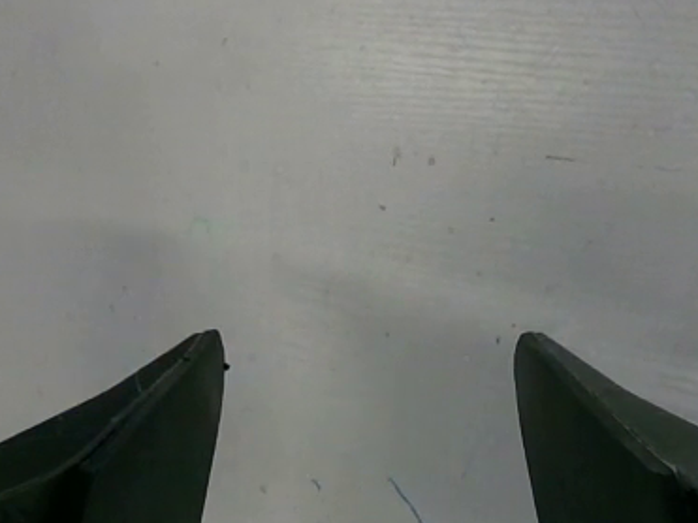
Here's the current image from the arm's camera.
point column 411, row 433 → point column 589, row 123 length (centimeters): 13.2
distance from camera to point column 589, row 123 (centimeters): 23.4
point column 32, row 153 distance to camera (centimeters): 41.0
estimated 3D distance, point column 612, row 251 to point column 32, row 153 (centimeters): 31.7
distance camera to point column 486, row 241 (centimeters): 25.9
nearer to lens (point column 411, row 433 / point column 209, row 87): point column 411, row 433
